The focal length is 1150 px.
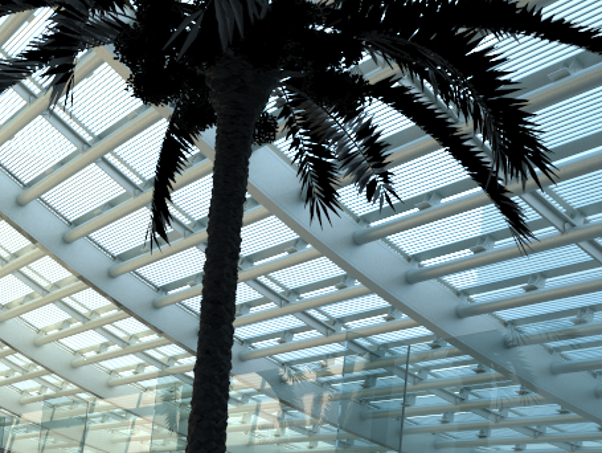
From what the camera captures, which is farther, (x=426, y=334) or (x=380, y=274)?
(x=426, y=334)

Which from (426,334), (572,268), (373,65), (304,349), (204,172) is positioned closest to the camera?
(373,65)

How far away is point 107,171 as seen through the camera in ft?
56.1

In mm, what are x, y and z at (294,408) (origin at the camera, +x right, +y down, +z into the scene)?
(-50, 1387, 8821)

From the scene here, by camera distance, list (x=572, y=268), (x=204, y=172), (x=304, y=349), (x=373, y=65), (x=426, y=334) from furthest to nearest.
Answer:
(x=304, y=349), (x=426, y=334), (x=204, y=172), (x=572, y=268), (x=373, y=65)

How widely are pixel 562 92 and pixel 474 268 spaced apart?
3818mm

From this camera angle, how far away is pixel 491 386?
6.97 metres

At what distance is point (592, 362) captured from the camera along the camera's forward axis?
633 centimetres

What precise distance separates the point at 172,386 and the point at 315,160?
2265mm

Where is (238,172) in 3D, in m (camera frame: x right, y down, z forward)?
(-0.42, -0.34, 7.93)

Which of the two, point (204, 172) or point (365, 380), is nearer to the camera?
point (365, 380)

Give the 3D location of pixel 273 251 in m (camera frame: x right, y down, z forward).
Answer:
(-0.41, 0.37, 17.43)

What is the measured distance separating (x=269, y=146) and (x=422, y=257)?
2.58 metres

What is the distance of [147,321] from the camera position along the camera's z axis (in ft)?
66.2

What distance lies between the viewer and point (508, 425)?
676cm

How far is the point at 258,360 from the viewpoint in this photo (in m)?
21.2

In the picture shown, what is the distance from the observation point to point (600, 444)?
612 centimetres

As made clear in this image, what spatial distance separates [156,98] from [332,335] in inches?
423

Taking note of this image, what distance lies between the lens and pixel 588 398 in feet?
20.6

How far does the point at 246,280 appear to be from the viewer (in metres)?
17.7

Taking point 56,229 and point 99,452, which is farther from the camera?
point 56,229

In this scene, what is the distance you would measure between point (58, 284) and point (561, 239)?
1207 cm

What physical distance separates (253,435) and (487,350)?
281 centimetres
